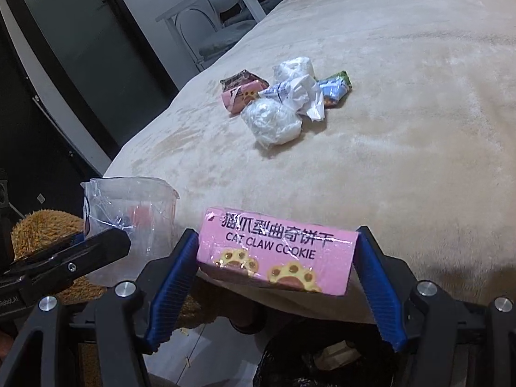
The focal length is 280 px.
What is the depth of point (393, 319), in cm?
6.7
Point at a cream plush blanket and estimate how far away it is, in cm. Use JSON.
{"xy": [486, 143], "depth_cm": 19.1}
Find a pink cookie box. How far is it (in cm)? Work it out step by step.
Position in the image: (243, 247)
Endpoints: (268, 287), (281, 219)
Size in the image = √((281 − 268)² + (287 − 219)²) = 69 px
Actual size ≈ 2.6 cm
Depth = focal length × actual size ÷ size in the image = 280 × 2.6 ÷ 69 = 10.6 cm
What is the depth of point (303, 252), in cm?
9.5
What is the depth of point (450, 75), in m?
0.264
